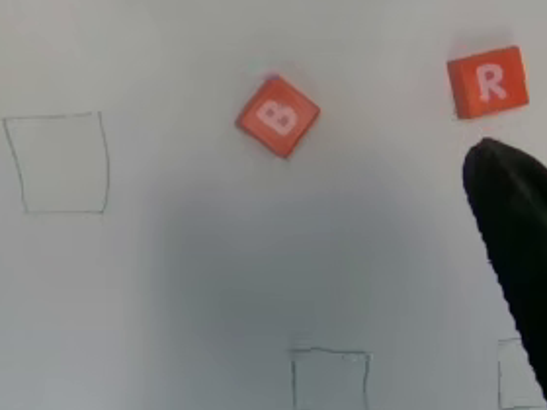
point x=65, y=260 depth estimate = 0.312 m
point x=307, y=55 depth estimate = 0.320 m
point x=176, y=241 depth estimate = 0.321 m
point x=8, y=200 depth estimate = 0.303 m
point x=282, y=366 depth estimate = 0.339 m
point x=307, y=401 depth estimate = 0.343 m
